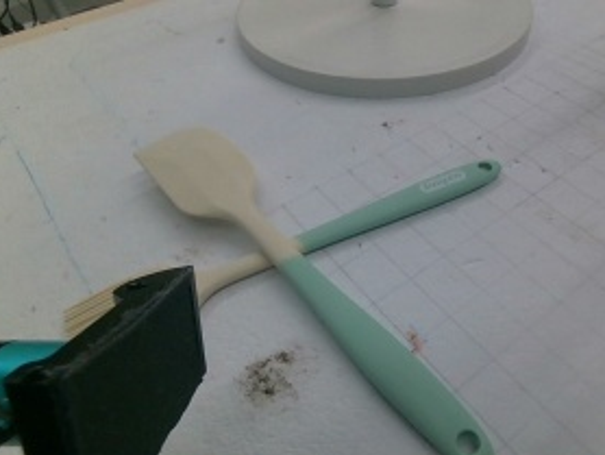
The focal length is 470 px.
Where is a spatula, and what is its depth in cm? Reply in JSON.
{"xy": [194, 162], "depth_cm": 22.3}
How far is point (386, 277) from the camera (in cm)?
19.8
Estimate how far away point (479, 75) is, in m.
0.287
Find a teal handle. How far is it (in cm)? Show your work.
Location: (405, 384)
Edges: (369, 379), (404, 344)
Size in pixels = √((404 − 369)² + (379 − 344)²) = 49 px
True size ≈ 1.8 cm
Depth = focal length × true size / size in pixels = 470 × 1.8 / 49 = 17.3 cm
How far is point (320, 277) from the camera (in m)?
0.189
